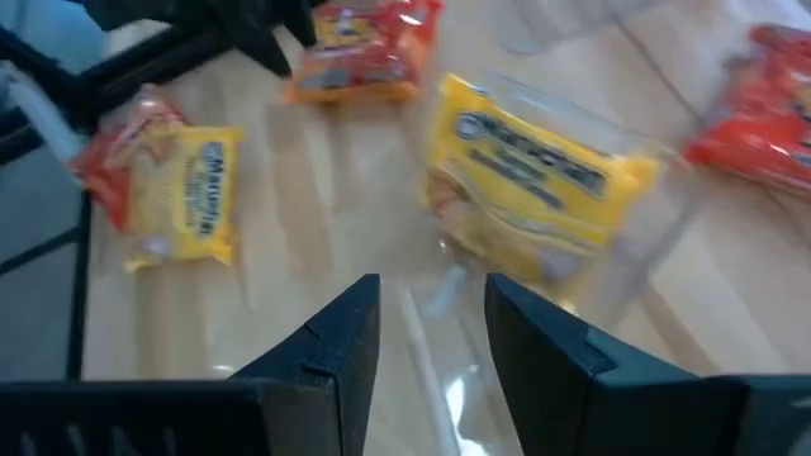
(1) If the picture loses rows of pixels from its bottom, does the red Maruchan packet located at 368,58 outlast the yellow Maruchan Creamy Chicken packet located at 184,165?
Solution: yes
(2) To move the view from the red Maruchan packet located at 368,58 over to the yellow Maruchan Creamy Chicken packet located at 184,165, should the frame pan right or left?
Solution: left
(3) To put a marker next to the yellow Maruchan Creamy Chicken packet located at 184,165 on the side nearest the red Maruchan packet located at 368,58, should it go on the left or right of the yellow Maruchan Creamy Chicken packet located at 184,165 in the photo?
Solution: right
